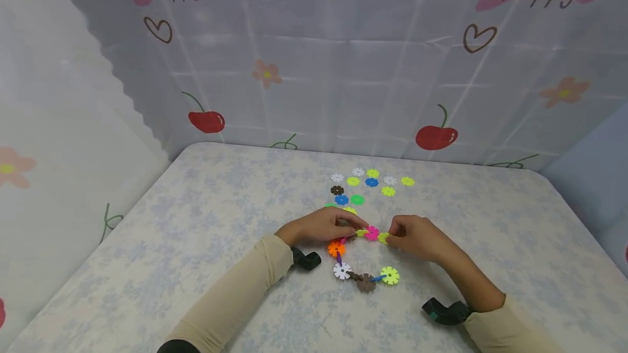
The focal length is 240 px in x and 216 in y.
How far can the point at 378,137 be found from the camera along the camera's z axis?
638 millimetres

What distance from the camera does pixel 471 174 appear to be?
2.025 ft

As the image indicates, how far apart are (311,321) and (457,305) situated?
226mm

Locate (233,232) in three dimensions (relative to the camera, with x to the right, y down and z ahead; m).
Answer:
(-0.171, 0.132, 0.504)

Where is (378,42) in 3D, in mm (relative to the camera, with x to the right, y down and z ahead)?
(123, -284, 456)

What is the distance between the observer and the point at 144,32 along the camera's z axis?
0.485 m

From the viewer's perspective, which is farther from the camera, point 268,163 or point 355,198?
point 268,163

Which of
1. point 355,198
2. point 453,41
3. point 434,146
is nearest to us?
point 453,41

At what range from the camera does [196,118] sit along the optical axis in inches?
25.82

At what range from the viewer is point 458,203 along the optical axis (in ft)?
1.842

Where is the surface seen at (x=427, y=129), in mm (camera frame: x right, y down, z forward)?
(282, -129, 600)

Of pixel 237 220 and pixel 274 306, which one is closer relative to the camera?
pixel 274 306

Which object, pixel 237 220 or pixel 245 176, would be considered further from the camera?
pixel 245 176

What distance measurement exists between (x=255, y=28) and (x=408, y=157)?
19.81 inches

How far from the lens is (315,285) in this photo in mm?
425

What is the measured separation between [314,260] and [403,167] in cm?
37.5

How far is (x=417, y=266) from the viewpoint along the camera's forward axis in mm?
449

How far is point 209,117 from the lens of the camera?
25.95 inches

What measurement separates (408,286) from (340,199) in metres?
0.238

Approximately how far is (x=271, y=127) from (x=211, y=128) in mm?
178

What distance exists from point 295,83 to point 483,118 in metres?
0.441

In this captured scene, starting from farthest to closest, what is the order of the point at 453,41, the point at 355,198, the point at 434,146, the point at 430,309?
the point at 434,146 → the point at 355,198 → the point at 453,41 → the point at 430,309

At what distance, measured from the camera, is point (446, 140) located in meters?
0.619
